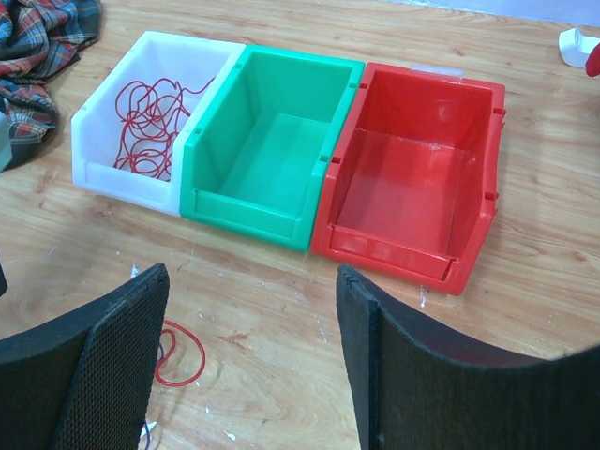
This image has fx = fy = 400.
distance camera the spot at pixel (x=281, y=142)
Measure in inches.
I'd say 17.0 inches.
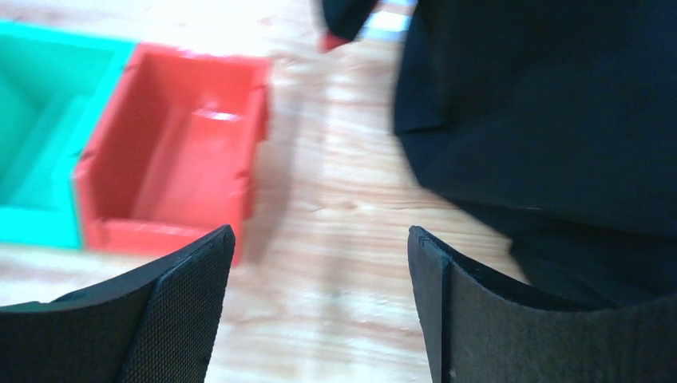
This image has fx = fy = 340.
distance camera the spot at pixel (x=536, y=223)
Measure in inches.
I'd say 10.9 inches.
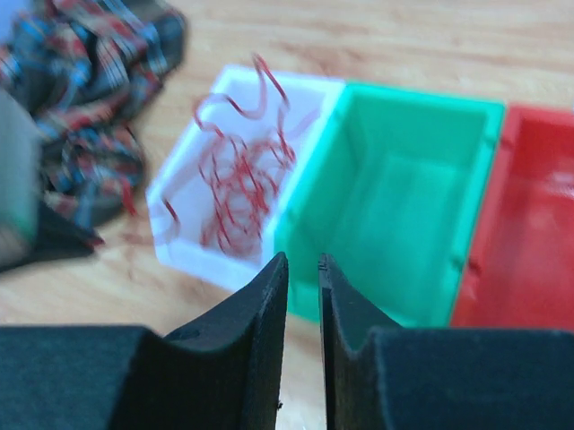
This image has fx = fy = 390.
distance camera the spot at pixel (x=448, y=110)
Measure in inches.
I'd say 10.6 inches.
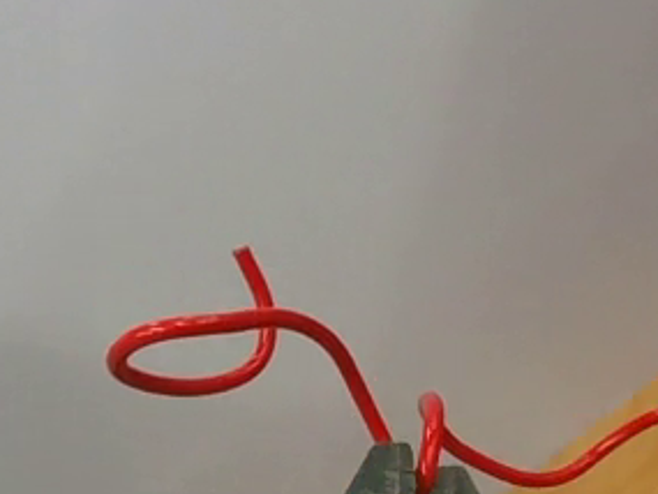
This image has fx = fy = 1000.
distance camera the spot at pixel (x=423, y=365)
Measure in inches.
I'd say 29.9 inches.
